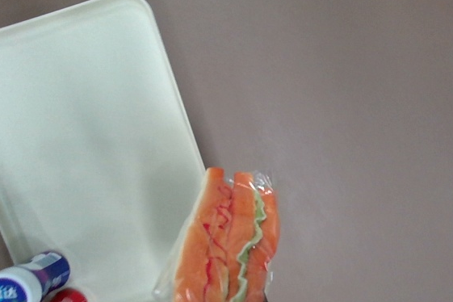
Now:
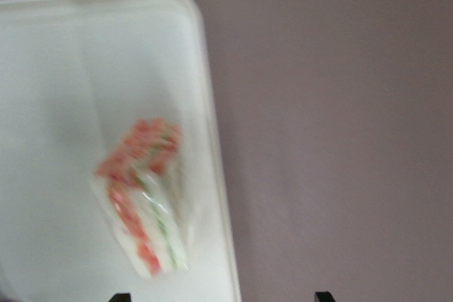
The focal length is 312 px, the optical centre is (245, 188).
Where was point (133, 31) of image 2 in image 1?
[105, 30]
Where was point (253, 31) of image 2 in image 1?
[195, 11]
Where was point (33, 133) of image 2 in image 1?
[47, 120]
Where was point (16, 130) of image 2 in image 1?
[34, 120]
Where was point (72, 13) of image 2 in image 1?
[58, 26]
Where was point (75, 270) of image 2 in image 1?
[94, 220]
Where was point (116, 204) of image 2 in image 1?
moved
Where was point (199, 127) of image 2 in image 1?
[167, 93]
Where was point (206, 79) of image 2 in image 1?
[165, 55]
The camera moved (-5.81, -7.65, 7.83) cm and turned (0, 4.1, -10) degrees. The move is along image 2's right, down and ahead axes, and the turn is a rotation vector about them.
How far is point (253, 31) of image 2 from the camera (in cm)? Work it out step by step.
Same point in image 1: (195, 11)
Lens distortion: small
Corrected for the turn = (195, 11) rotated by (0, -4.1, 10) degrees = (204, 1)
Shift in x = 204 − 253 = -49 px
Pixels from centre = 204 − 245 = -41 px
Depth = (focal length × move right − pixels from centre × move ahead) / shift = (312 × (-5.81) − (-41) × 7.83) / (-49) = (-1812.72 − (-321.03)) / (-49) = -1491.69 / (-49) = 30.4 cm
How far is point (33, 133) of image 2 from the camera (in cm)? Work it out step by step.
Same point in image 1: (47, 120)
Lens distortion: small
Corrected for the turn = (47, 120) rotated by (0, -4.1, 10) degrees = (30, 80)
Shift in y = 80 − 133 = -53 px
Pixels from centre = 80 − 188 = -108 px
Depth = (focal length × move down − pixels from centre × move ahead) / shift = (312 × (-7.65) − (-108) × 7.83) / (-53) = (-2386.8 − (-845.64)) / (-53) = -1541.16 / (-53) = 29.1 cm
